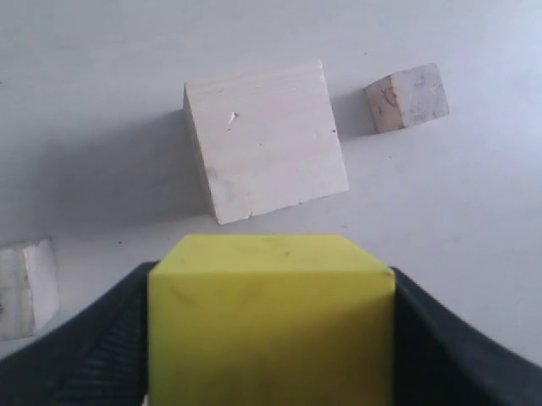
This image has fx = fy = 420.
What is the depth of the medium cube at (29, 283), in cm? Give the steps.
Real size ≈ 5.1 cm
Edges: (29, 244), (29, 336)
Apparent size = 336 − 244 = 92 px
Distance = focal length × real size / apparent size = 420 × 5.1 / 92 = 23.3 cm
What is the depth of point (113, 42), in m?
0.290
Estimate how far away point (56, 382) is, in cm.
6.2
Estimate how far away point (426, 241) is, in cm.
34.3
